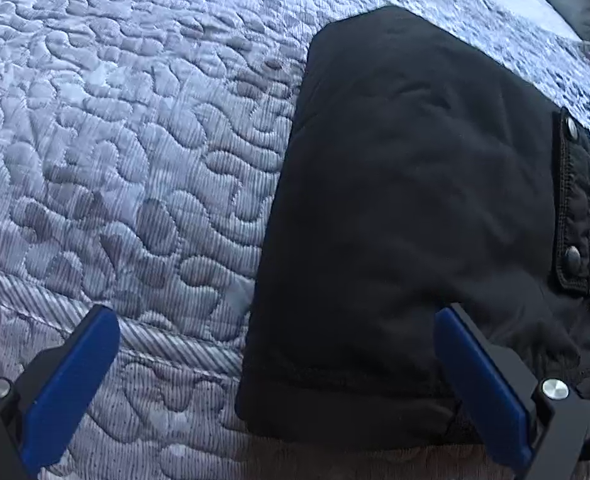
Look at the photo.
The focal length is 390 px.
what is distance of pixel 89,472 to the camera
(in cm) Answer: 14.1 cm
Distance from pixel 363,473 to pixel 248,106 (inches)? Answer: 9.5 in
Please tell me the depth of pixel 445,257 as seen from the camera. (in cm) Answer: 15.4 cm
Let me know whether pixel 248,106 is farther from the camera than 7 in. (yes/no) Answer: yes
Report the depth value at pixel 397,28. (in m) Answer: 0.205 m
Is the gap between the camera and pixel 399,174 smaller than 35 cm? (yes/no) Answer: yes
